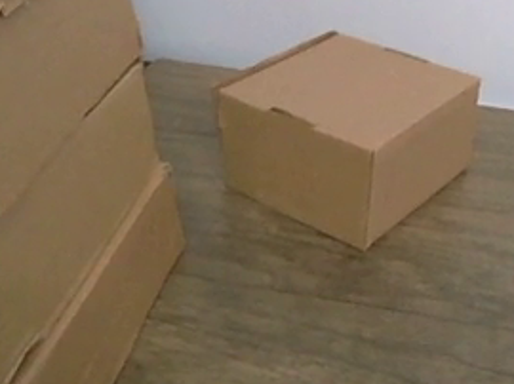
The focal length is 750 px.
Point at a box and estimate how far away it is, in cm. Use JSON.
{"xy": [347, 130], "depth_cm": 37.1}
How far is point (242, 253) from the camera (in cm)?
38.5
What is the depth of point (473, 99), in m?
0.432
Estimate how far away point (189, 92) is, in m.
0.532
